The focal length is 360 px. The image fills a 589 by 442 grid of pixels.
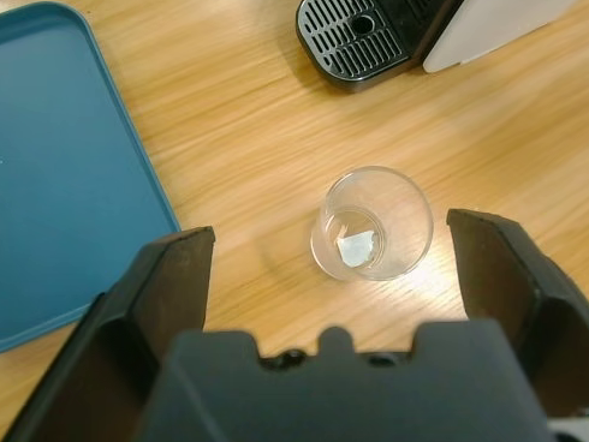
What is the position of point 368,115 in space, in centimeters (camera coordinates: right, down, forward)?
(6.5, -9.2, 32.0)

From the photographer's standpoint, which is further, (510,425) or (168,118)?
(168,118)

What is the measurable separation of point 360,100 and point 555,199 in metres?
0.207

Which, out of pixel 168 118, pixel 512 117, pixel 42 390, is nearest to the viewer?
pixel 42 390

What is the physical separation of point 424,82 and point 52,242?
0.334 m

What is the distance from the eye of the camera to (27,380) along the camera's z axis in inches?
9.95

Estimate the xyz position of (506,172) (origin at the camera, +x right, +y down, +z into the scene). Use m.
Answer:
(0.197, -0.046, 0.322)

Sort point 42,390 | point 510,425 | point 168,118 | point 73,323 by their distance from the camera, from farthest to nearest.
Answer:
point 168,118 > point 73,323 > point 42,390 > point 510,425

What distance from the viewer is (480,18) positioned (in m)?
0.272

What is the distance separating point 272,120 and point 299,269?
0.417 ft

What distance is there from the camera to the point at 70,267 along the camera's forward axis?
0.273 m

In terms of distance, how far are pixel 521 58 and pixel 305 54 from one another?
0.701 feet

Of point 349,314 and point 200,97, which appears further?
point 200,97

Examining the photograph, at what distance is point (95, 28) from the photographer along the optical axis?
313 millimetres

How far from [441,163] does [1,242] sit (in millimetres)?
353

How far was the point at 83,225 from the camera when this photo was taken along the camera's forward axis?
280 millimetres

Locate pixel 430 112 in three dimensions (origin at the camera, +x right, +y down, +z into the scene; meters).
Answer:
(0.125, -0.099, 0.327)

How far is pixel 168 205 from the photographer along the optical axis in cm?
27.9

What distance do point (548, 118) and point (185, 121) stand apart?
0.336 metres

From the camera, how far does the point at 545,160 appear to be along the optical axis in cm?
32.8

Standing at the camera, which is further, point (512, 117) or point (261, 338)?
point (512, 117)

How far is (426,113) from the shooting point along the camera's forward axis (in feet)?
1.071

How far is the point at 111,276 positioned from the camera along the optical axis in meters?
0.273
